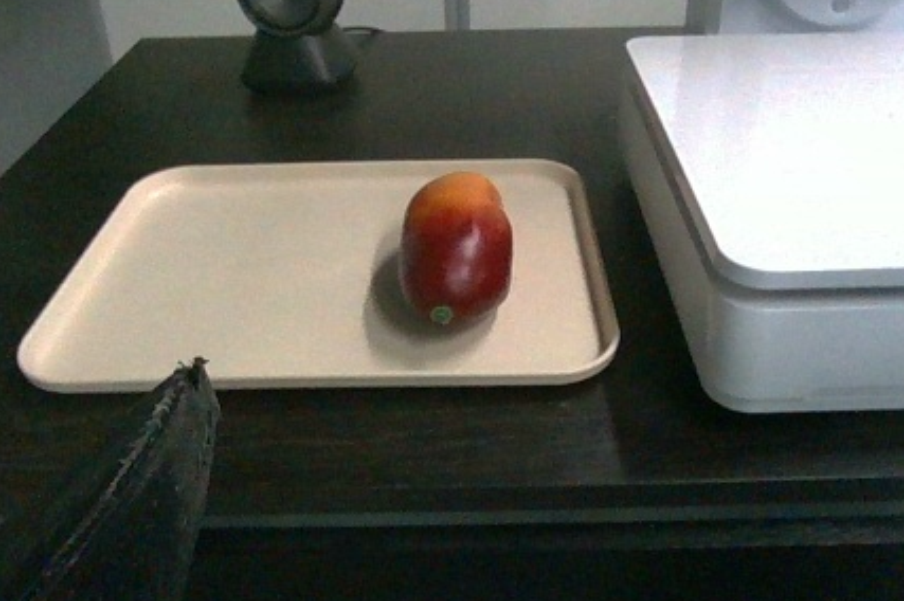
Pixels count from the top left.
forward distance from the fingertips along the gripper's axis to the mango (centimeters) = 28.3
forward distance from the fingertips along the gripper's axis to the tray (centimeters) = 33.1
